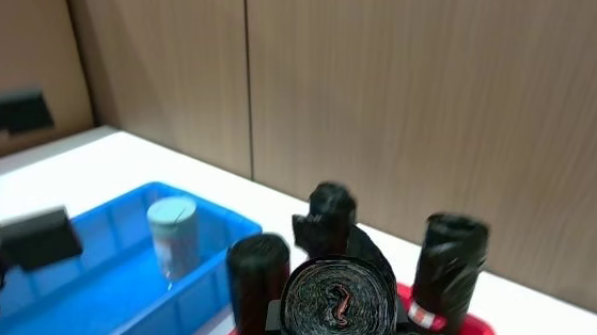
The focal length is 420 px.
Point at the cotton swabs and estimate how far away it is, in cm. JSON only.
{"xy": [173, 236], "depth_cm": 43.1}
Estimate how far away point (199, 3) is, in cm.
58.0
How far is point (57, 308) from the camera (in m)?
0.418
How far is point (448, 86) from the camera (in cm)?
44.8
